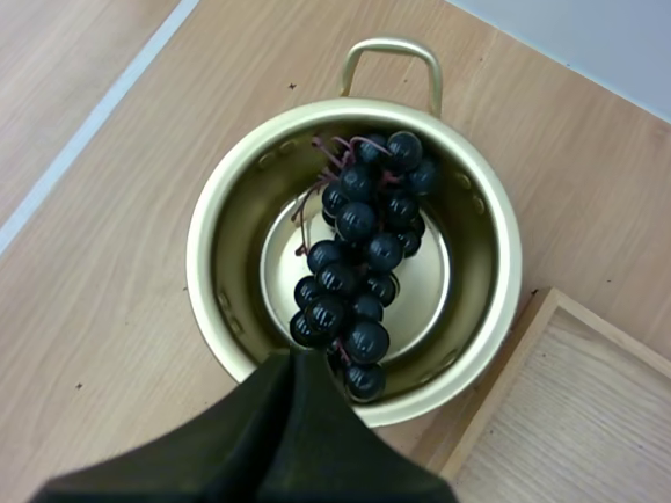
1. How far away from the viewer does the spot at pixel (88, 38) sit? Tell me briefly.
It's roughly 33.5 centimetres from the lens.
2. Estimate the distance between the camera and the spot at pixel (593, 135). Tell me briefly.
Roughly 30.2 centimetres from the viewpoint.
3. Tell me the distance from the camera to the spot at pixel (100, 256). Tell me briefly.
30.2 centimetres.
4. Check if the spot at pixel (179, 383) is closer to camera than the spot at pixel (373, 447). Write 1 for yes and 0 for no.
0
